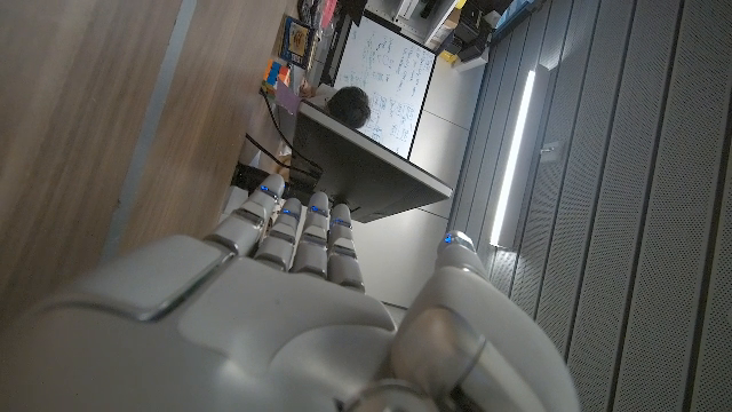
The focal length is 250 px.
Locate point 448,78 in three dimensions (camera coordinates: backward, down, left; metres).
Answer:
(-2.514, -1.226, -0.872)

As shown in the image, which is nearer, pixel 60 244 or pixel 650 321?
pixel 60 244

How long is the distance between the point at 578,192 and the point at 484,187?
2.455ft

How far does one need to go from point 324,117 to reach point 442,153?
2.203 meters

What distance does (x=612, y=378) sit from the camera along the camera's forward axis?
1073mm

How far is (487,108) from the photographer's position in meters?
2.407

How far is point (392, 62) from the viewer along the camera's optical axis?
82.27 inches

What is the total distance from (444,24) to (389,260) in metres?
1.934

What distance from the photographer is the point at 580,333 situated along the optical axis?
4.008 feet

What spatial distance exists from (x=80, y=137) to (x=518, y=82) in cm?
263.7

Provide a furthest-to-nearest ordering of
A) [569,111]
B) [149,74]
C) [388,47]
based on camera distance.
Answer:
[388,47] → [569,111] → [149,74]

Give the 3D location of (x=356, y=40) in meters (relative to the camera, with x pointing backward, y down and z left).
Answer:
(-2.005, -1.253, 0.038)

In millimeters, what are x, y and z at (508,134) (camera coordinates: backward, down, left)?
(-2068, -586, -1202)

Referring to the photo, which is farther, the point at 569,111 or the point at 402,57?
the point at 402,57

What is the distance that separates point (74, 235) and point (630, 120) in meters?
1.965

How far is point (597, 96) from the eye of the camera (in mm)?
1472

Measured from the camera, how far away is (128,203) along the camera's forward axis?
20.4 centimetres

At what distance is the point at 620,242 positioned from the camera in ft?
3.874

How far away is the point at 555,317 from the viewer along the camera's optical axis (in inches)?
52.83

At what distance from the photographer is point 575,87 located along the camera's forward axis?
5.308 ft

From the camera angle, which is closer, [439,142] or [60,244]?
[60,244]

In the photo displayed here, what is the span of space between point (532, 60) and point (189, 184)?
8.601 feet

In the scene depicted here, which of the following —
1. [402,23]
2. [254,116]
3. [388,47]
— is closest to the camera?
[254,116]
